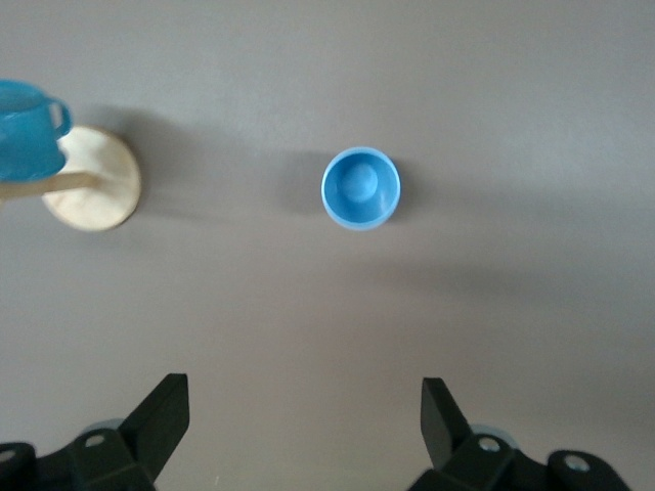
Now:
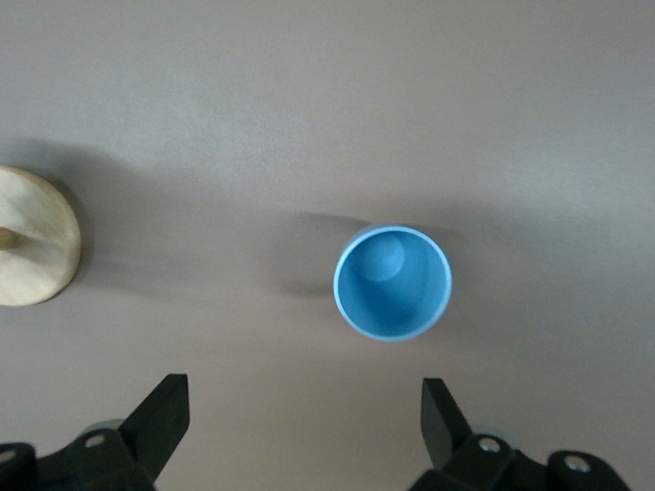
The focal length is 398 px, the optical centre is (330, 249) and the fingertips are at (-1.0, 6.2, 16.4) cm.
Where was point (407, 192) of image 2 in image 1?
[377, 132]
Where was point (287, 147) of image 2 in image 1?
[288, 103]
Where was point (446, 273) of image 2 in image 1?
[397, 180]
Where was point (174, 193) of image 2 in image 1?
[207, 141]
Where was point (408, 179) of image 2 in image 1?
[378, 122]
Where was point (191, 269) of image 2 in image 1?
[221, 198]
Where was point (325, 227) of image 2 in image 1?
[318, 161]
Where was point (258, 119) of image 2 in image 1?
[266, 82]
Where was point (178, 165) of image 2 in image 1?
[209, 119]
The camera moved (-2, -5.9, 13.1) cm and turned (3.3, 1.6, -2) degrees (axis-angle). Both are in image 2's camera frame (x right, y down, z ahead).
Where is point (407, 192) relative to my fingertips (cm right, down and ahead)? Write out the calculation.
In image 1: (377, 132)
Lens distortion: small
Without the rotation = (377, 132) rotated by (-3.3, -1.6, 2) degrees = (369, 158)
Disparity in x = 369 − 407 = -38 px
Pixels from centre = 369 − 330 = 39 px
Depth = (focal length × move right − pixels from centre × move ahead) / disparity = (398 × (-2) − 39 × 13.1) / (-38) = (-796 − 510.9) / (-38) = -1306.9 / (-38) = 34.4 cm
Right of the camera = (x − centre x) × depth / focal length = (407 − 330) × 34.4 / 398 = 6.7 cm
Down from the camera = (y − centre y) × depth / focal length = (192 − 249) × 34.4 / 398 = -4.9 cm
Offset = (right, down, depth) − fingertips = (6.7, -4.9, 34.4) − (-1.0, 6.2, 16.4) = (7.7, -11.1, 18.0) cm
Would the fingertips close on that exact spot? no
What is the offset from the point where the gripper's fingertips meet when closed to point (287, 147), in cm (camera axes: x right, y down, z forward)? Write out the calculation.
In image 1: (288, 103)
Lens distortion: small, but there's too little parallax to triangulate reliably
Depth ≈ 34.3 cm
Right of the camera = (x − centre x) × depth / focal length = (287 − 330) × 34.3 / 398 = -3.7 cm
Down from the camera = (y − centre y) × depth / focal length = (147 − 249) × 34.3 / 398 = -8.8 cm
Offset = (right, down, depth) − fingertips = (-3.7, -8.8, 34.3) − (-1.0, 6.2, 16.4) = (-2.7, -15.0, 17.9) cm
Would the fingertips close on that exact spot? no
